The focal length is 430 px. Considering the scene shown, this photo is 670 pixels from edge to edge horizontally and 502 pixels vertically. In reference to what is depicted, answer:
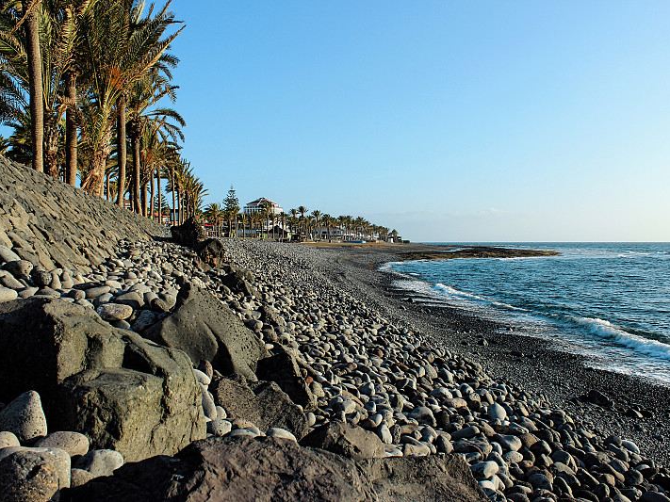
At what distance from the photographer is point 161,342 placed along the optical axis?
4865mm

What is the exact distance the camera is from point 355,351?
891cm

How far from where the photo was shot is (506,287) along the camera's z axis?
29.3 metres

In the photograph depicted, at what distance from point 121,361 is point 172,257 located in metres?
11.3

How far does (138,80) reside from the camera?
24.2m

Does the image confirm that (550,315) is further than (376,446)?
Yes

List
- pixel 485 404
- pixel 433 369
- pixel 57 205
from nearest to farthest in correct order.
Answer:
pixel 485 404
pixel 433 369
pixel 57 205

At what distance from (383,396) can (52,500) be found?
4802 mm

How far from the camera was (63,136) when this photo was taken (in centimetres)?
2920

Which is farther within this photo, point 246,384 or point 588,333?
point 588,333

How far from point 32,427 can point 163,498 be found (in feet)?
3.94

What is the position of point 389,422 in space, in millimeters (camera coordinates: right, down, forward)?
(685, 2160, 5367)

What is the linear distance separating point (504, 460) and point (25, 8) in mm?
17959

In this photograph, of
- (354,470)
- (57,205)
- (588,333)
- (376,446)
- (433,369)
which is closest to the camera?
(354,470)

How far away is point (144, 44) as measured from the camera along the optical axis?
21175mm

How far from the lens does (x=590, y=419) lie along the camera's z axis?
26.0 feet

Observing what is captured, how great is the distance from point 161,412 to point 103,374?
54 centimetres

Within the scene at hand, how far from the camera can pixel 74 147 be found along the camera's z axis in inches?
767

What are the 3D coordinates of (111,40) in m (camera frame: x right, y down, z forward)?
(-10.17, -9.59, 19.21)

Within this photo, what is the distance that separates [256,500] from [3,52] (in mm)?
23198

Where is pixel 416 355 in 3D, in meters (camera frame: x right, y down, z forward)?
(1.90, 2.44, 9.95)

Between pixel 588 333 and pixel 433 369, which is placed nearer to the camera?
pixel 433 369

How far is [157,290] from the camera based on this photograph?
25.7ft
